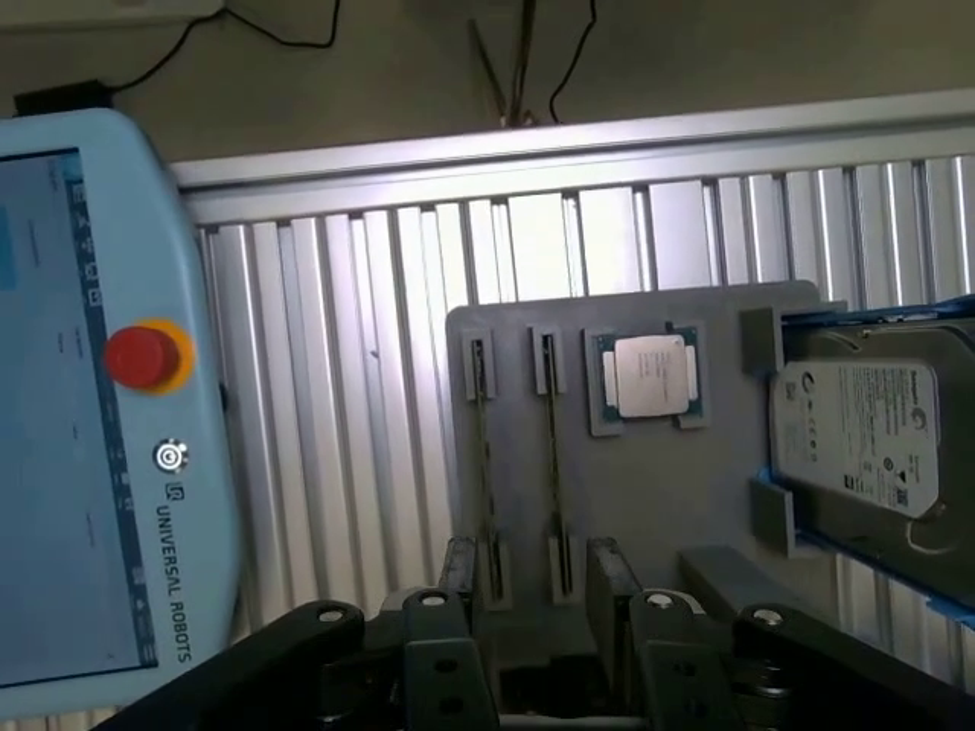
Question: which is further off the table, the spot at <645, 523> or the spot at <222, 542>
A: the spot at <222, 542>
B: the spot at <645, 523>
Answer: A

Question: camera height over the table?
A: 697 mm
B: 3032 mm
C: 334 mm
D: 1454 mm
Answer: C

